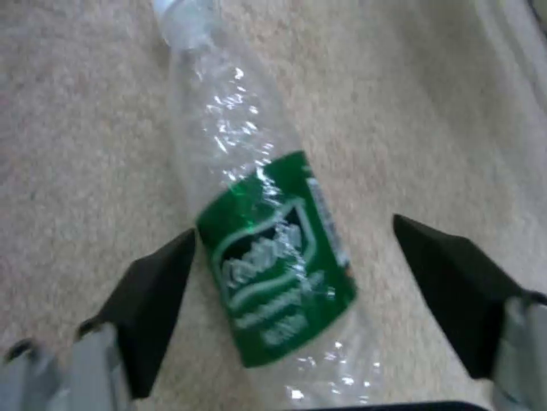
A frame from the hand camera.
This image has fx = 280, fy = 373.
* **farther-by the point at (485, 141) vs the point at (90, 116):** 19.1 centimetres
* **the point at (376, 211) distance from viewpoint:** 21.5 centimetres
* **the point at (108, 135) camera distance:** 13.5 centimetres
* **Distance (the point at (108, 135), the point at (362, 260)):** 16.7 centimetres
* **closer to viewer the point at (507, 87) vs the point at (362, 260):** The point at (362, 260)
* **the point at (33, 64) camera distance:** 12.6 centimetres
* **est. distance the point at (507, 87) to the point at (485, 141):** 11.4 centimetres
